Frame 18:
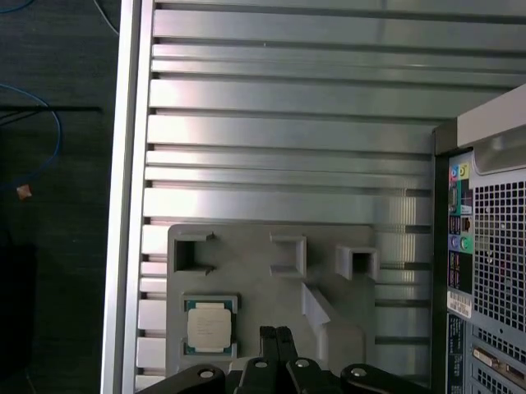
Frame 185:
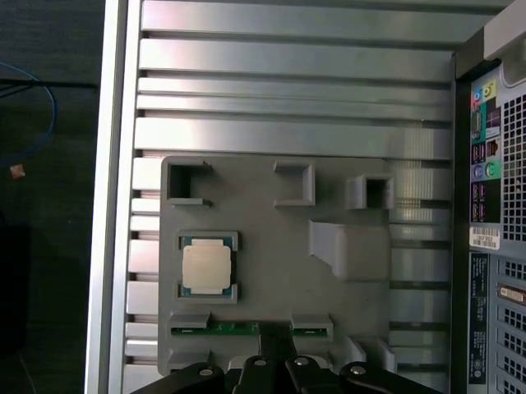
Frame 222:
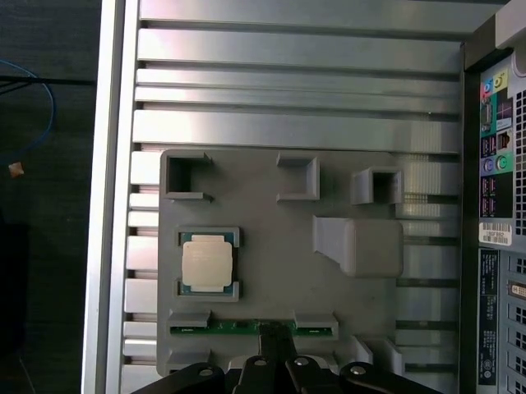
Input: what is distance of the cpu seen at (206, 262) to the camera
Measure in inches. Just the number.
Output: 11.1
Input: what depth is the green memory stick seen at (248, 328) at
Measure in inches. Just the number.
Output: 11.1
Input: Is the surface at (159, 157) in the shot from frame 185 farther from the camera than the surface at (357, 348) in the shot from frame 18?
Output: yes
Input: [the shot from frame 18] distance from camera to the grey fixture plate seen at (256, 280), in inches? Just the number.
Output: 13.4
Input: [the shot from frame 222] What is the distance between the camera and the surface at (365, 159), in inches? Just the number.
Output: 11.9
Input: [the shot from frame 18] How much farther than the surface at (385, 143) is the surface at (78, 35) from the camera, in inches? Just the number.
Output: 34.4
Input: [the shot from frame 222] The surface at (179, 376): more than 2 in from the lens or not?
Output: yes
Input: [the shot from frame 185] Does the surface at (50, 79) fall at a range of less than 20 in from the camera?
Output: no
